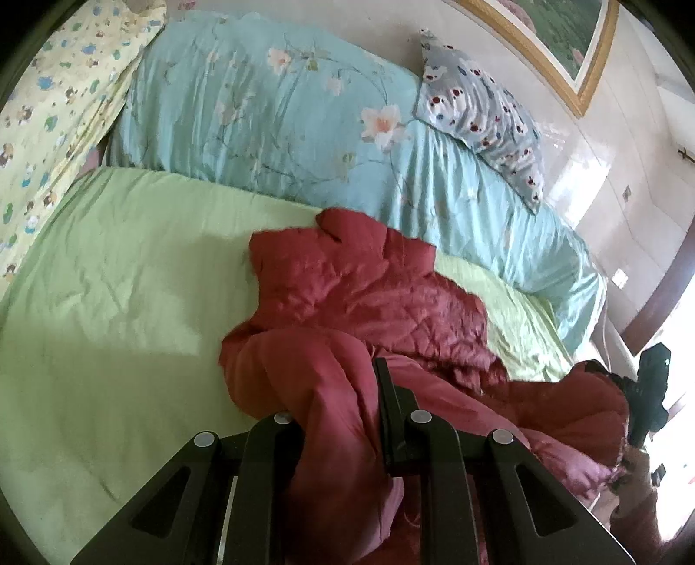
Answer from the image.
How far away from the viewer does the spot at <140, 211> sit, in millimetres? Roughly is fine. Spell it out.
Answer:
three hundred eighty-seven millimetres
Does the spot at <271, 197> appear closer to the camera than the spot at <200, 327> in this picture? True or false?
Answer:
false
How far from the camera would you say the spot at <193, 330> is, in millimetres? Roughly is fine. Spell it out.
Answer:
three hundred eleven millimetres
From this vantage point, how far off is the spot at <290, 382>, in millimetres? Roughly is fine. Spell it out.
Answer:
ninety-two millimetres
